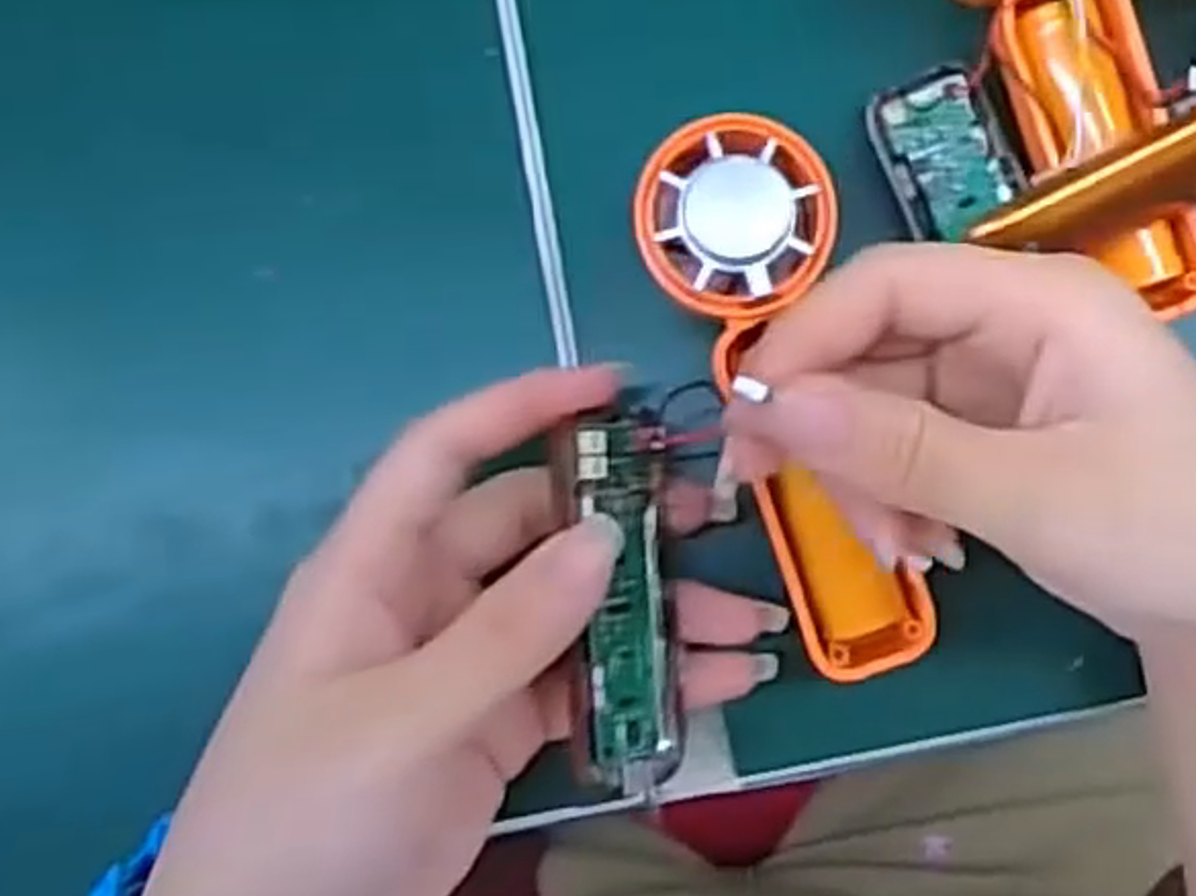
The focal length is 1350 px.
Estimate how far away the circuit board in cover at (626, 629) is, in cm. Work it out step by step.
Edges: (618, 396), (633, 799)
Actual span ≈ 8.9 cm
Span in the image = sqrt((633 - 618)^2 + (799 - 396)^2) = 403 px
Depth = focal length * actual span / span in the image = 1350 * 8.9 / 403 = 29.8 cm
